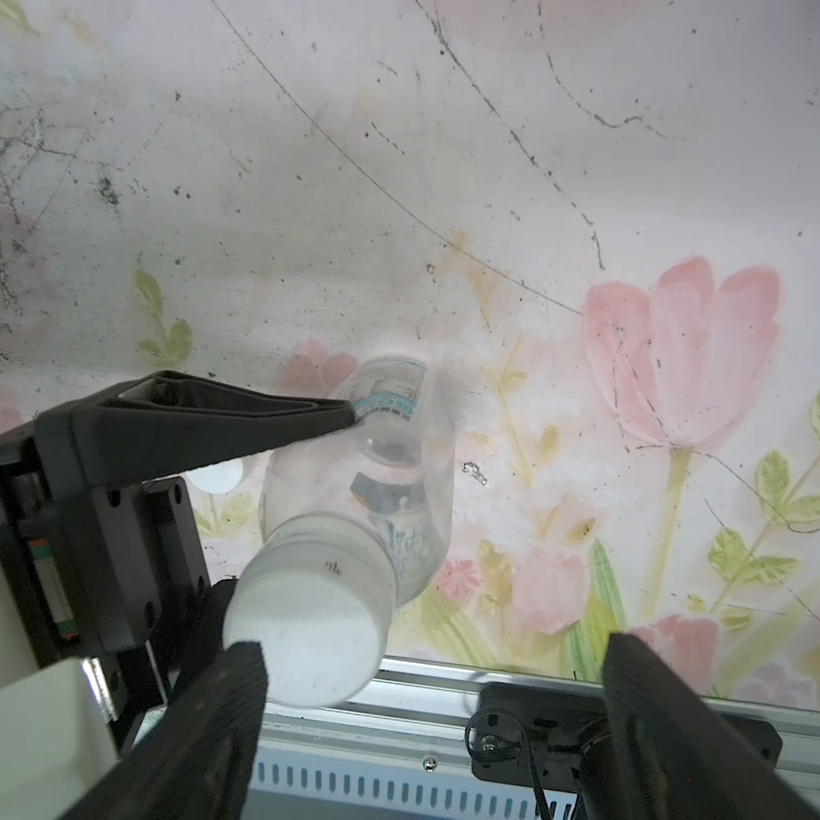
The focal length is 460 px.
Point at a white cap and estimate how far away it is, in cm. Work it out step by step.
Pixel: (315, 588)
Edge pixels: (236, 586), (387, 634)
Apparent size = √((387 - 236)² + (634 - 586)²) = 158 px
Real size ≈ 3.8 cm
Distance = focal length · real size / apparent size = 460 · 3.8 / 158 = 11.1 cm
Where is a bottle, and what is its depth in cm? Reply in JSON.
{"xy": [356, 505], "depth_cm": 13.4}
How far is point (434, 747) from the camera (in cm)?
33.5
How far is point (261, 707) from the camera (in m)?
0.10
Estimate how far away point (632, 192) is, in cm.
23.5
